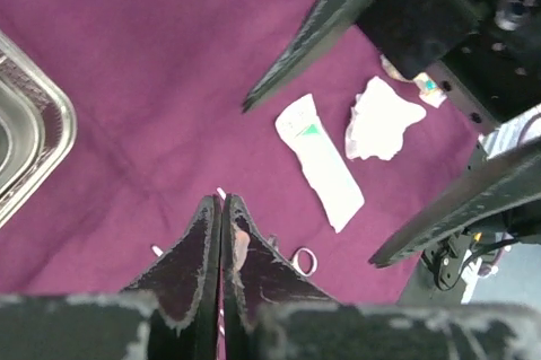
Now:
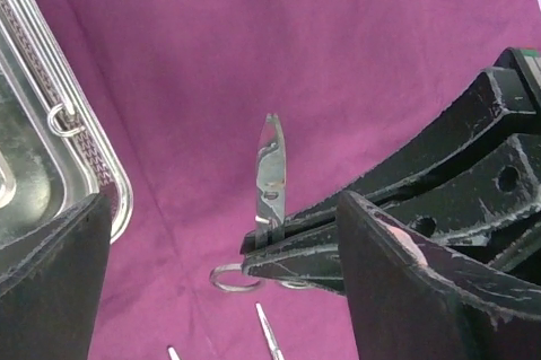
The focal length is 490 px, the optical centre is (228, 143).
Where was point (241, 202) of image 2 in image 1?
[176, 103]
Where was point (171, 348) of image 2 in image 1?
[154, 246]
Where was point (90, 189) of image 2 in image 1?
[32, 118]
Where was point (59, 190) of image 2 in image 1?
[1, 132]
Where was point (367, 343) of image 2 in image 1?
on the gripper
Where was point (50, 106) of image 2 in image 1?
out of view
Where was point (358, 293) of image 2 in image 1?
on the gripper
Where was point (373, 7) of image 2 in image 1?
out of view
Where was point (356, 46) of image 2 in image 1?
out of view
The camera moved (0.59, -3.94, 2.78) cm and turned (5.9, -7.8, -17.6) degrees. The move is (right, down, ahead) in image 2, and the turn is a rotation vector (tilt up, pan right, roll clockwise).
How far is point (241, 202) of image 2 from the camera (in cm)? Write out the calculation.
In image 1: (176, 103)
Lens distortion: small
With the camera's turn undone = (176, 103) rotated by (-5.9, 7.8, 17.6) degrees = (249, 149)
Shift in y = 149 - 202 = -53 px
Pixels from centre = 149 - 143 = 6 px
Depth = (focal length * move down - pixels from centre * move ahead) / shift = (490 * (-3.94) - 6 * 2.78) / (-53) = (-1930.6 - 16.68) / (-53) = -1947.28 / (-53) = 36.7 cm
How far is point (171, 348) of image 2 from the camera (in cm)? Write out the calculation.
In image 1: (154, 246)
Lens distortion: small
With the camera's turn undone = (154, 246) rotated by (-5.9, 7.8, 17.6) degrees = (184, 280)
Shift in y = 280 - 348 = -68 px
Pixels from centre = 280 - 143 = 137 px
Depth = (focal length * move down - pixels from centre * move ahead) / shift = (490 * (-3.94) - 137 * 2.78) / (-68) = (-1930.6 - 380.86) / (-68) = -2311.46 / (-68) = 34.0 cm
